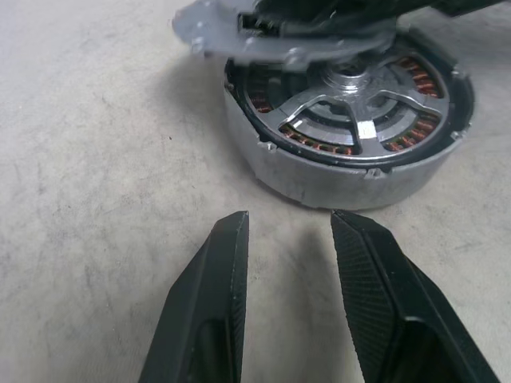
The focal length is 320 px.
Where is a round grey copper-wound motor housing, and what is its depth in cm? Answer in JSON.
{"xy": [302, 155], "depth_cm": 9.7}
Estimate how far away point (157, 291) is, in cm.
9.8
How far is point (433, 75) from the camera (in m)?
0.11
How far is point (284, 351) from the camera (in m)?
0.09
